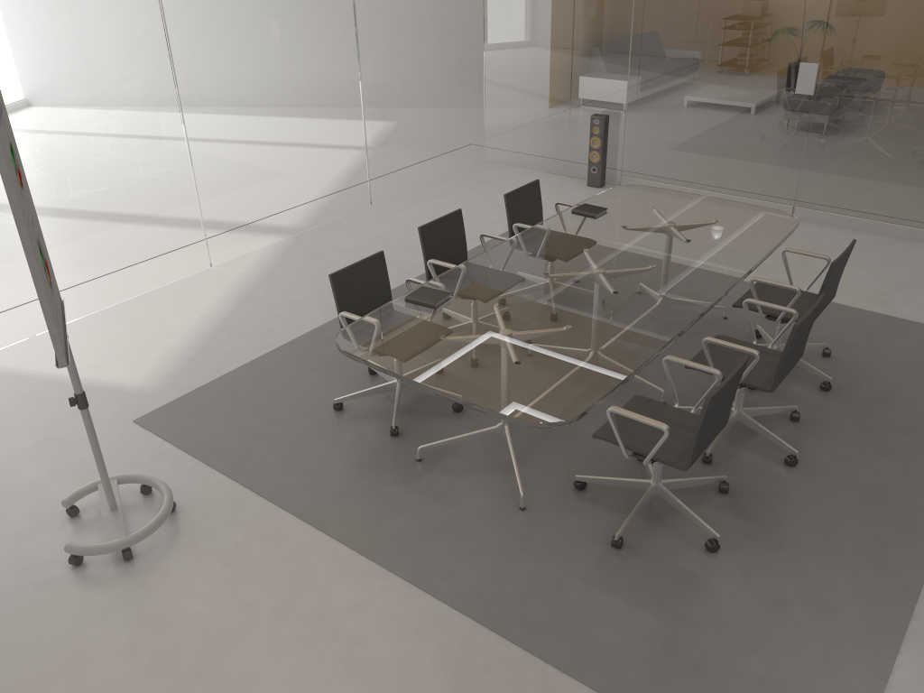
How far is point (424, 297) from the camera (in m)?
4.118
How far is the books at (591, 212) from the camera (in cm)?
524.6
